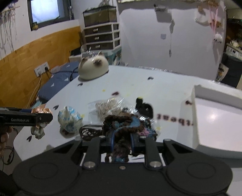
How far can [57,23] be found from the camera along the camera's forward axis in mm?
828

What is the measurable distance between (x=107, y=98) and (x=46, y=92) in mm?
647

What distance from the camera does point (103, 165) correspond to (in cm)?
5.6

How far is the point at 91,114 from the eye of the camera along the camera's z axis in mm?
380

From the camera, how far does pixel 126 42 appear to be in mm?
1129

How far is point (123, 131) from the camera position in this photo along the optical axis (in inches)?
4.58

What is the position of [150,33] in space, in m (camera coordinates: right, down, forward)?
(0.274, -0.735, 0.967)

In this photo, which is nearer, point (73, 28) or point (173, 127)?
point (173, 127)

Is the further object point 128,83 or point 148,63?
point 148,63

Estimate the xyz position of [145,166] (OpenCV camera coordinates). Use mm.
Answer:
(12, 34, 55)

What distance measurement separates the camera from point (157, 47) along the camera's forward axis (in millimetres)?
1034

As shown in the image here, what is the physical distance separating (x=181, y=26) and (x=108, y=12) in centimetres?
70.9

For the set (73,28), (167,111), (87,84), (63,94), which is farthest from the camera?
(73,28)

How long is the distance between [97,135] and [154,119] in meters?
0.18

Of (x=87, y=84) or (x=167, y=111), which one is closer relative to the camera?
(x=167, y=111)

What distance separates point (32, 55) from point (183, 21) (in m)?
1.46

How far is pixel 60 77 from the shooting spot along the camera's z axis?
0.85 m

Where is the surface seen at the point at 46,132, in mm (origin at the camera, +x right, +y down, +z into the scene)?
(-275, 100, 326)

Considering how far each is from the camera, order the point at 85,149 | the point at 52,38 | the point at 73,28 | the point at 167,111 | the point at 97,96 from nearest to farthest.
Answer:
the point at 85,149 → the point at 167,111 → the point at 97,96 → the point at 52,38 → the point at 73,28

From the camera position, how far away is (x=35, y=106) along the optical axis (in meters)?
0.75

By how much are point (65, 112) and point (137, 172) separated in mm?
320

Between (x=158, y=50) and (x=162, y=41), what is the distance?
0.390ft

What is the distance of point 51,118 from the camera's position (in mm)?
187
